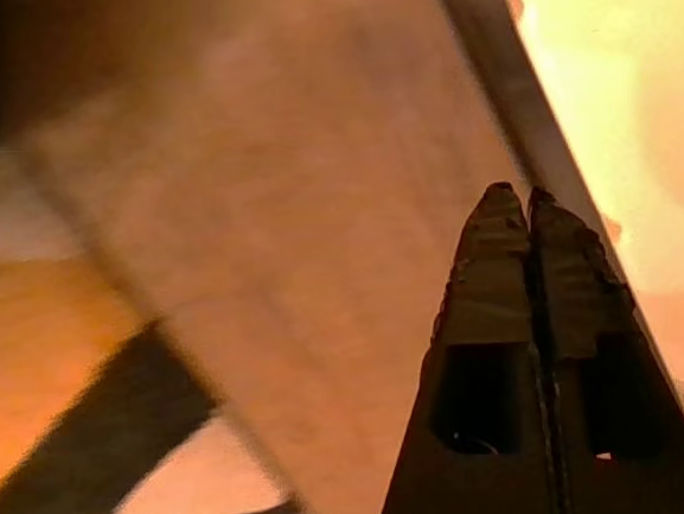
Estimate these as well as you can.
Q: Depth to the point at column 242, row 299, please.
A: 597mm
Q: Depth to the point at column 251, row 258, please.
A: 580mm
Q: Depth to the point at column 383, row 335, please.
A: 594mm
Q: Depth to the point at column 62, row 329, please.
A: 622mm
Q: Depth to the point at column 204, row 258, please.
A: 586mm
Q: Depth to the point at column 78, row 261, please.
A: 599mm
